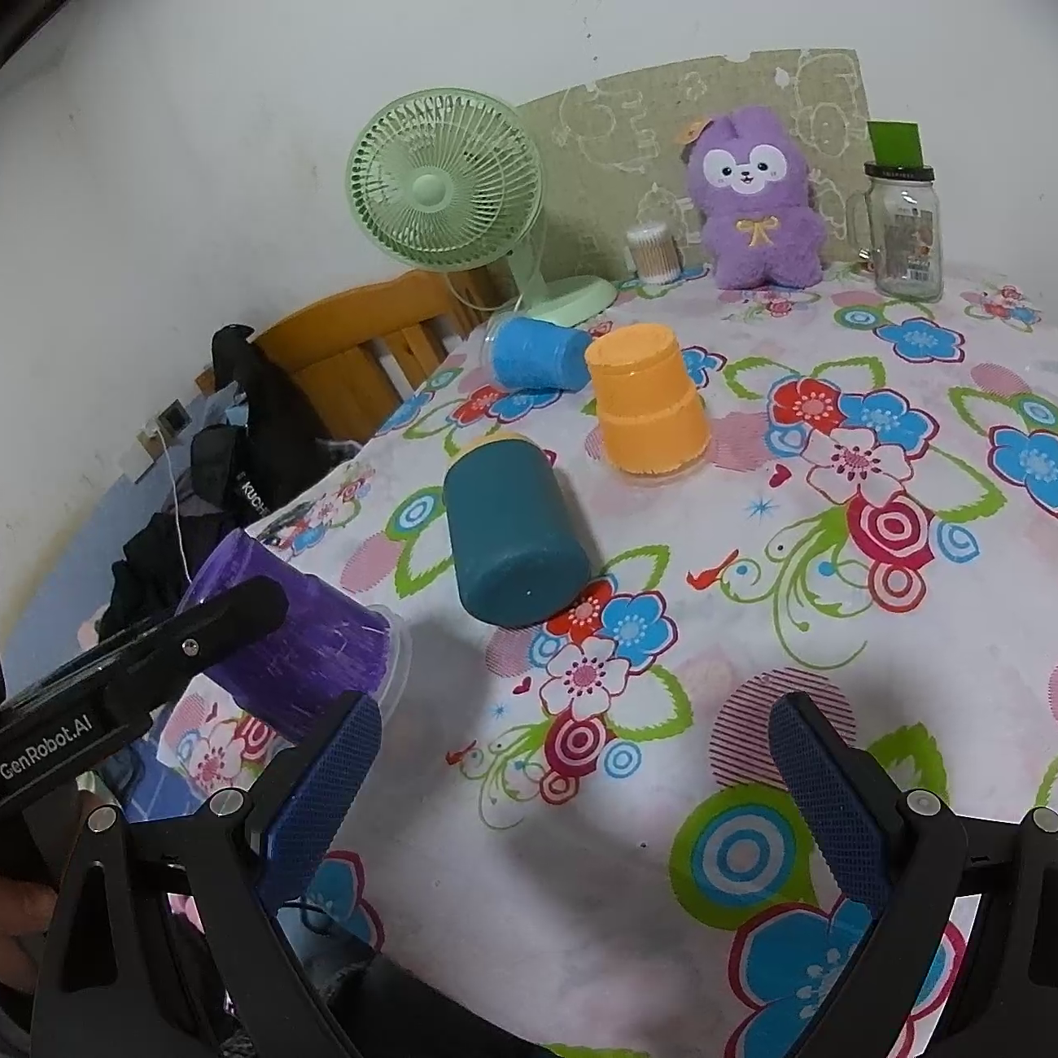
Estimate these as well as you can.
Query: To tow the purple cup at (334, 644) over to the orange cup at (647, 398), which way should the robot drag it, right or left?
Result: Right
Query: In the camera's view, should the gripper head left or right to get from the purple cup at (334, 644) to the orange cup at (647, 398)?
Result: Right
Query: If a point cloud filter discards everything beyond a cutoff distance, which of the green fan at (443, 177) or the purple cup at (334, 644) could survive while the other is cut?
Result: The purple cup
